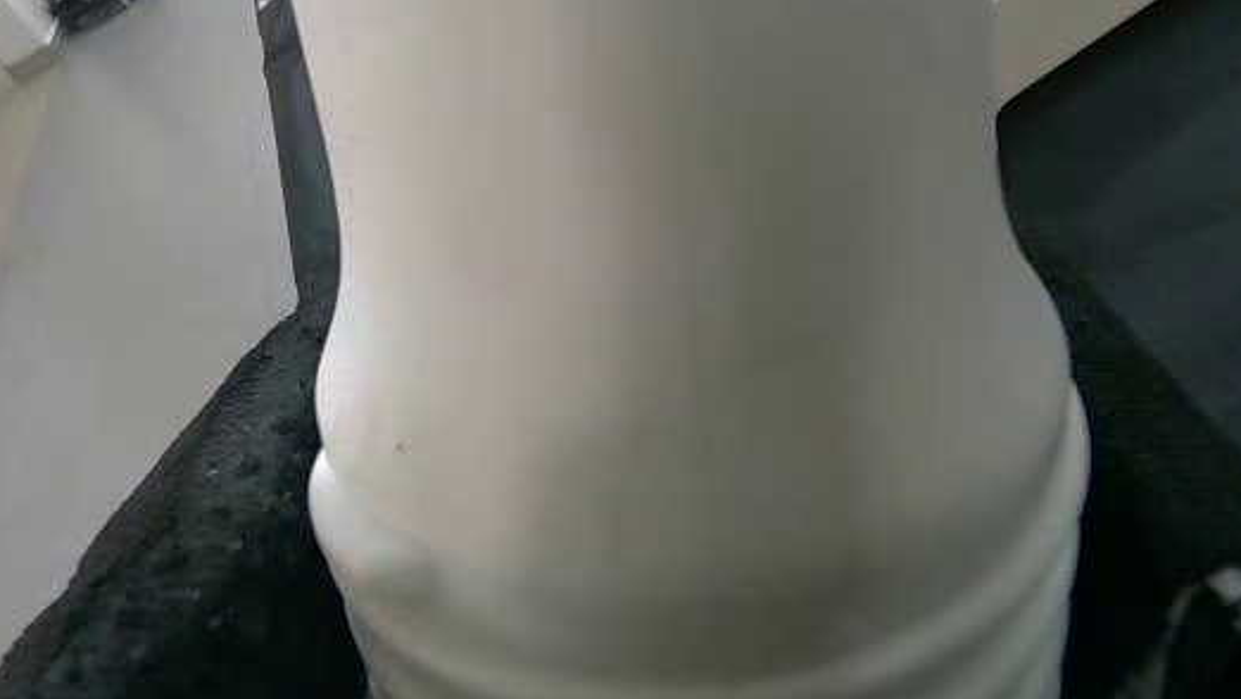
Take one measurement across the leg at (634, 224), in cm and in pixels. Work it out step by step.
Physical size: about 4.4 cm
Opposite edges: (343, 257), (1000, 184)
Size in the image = sqrt((1000 - 343)^2 + (257 - 184)^2) = 661 px
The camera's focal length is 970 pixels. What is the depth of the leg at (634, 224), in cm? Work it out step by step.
Distance = focal length * physical size / size in the image = 970 * 4.4 / 661 = 6.5 cm
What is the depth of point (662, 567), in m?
0.055
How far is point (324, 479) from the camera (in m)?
0.062
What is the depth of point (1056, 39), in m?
0.244
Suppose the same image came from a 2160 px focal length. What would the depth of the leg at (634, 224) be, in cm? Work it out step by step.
Distance = focal length * physical size / size in the image = 2160 * 4.4 / 661 = 14.4 cm
